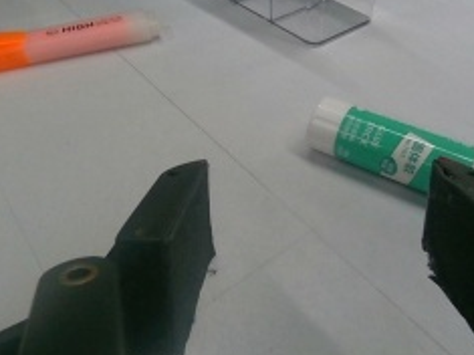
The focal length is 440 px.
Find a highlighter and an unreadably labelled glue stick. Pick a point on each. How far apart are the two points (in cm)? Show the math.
Highlighter: pixel (5, 51), depth: about 25.6 cm
Unreadably labelled glue stick: pixel (368, 140), depth: about 18.8 cm
Gap in the image plane: about 20.7 cm
Depth gap = 25.6 - 18.8 = 6.8 cm
Distance = sqrt(gap in the image plane^2 + depth gap^2) = sqrt(20.7^2 + 6.8^2) = 21.8 cm
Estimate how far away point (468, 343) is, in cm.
14.7
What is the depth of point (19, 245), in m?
0.175
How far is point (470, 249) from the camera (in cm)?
8.3
